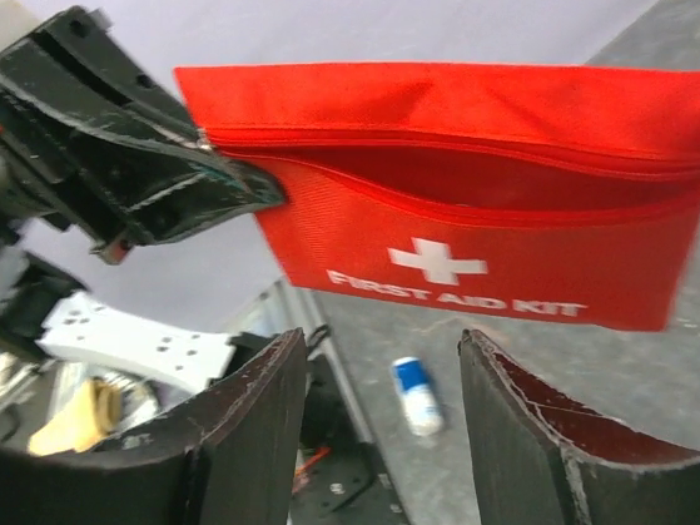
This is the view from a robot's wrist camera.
1. Quick one: the spot at (580, 158) or the spot at (392, 194), which is farther out from the camera? Tell me briefly.
Farther: the spot at (392, 194)
2. Compare the depth of the spot at (604, 172) and the spot at (271, 419). Which is farther? Answer in a sentence.
That would be the spot at (604, 172).
3. I need to know which is nearer the camera, the spot at (636, 219) or the spot at (699, 283). Answer in a sentence.
The spot at (636, 219) is nearer the lens.
4. Camera distance of the spot at (653, 425)? Answer in cm. Answer in a sentence.
Its depth is about 39.3 cm.
